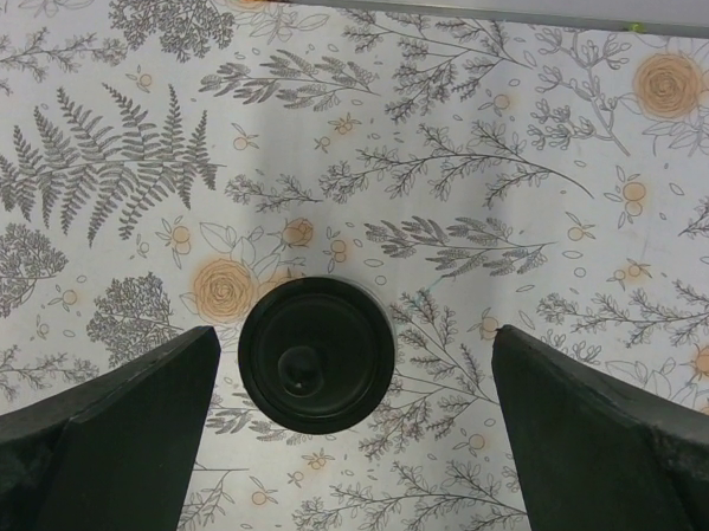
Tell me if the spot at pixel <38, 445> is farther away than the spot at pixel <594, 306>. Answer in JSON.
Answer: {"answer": false}
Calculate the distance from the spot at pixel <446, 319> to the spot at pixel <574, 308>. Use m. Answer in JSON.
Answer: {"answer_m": 0.075}
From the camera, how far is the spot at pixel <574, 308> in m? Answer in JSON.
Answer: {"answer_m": 0.299}
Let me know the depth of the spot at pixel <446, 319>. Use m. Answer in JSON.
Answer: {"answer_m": 0.304}
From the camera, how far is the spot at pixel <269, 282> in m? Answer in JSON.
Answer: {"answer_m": 0.311}
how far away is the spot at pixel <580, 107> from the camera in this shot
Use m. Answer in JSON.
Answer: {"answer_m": 0.303}
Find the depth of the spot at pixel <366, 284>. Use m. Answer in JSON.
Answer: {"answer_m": 0.307}
